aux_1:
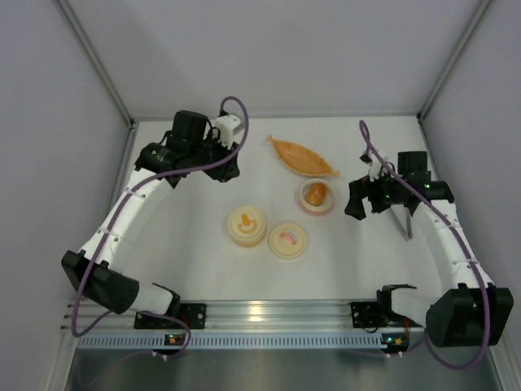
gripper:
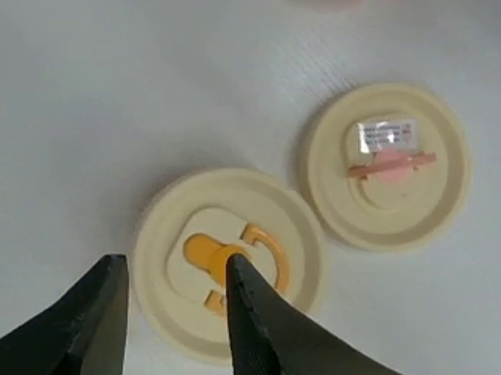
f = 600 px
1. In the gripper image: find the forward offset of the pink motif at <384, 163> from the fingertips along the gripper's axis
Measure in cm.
18.9 centimetres
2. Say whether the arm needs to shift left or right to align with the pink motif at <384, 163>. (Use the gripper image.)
Right
